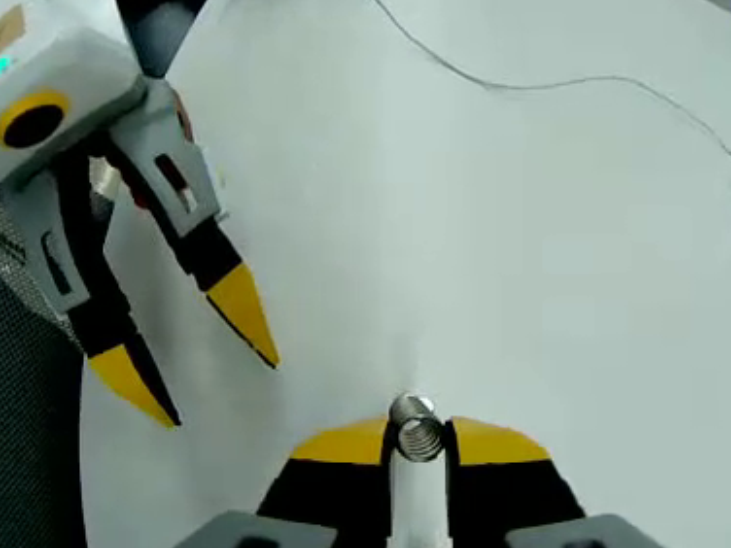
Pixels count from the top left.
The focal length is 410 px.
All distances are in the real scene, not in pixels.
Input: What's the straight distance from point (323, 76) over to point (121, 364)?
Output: Roughly 266 mm
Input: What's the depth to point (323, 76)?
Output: Roughly 312 mm
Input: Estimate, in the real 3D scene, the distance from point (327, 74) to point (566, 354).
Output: Roughly 284 mm
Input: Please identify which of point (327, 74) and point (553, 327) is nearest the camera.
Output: Point (553, 327)
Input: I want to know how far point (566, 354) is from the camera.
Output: Roughly 245 mm
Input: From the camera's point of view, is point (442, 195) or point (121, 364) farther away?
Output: Point (442, 195)
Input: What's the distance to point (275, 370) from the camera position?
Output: Roughly 240 mm
